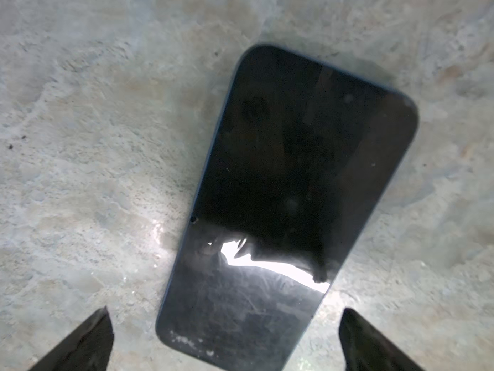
Which direction and how far sideways to align the fingertips with the black phone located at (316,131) in m? Roughly is fine. -> right: 0.04
By how much should the gripper move forward to bring its tips level with the black phone in m? Roughly is fine. -> 0.03
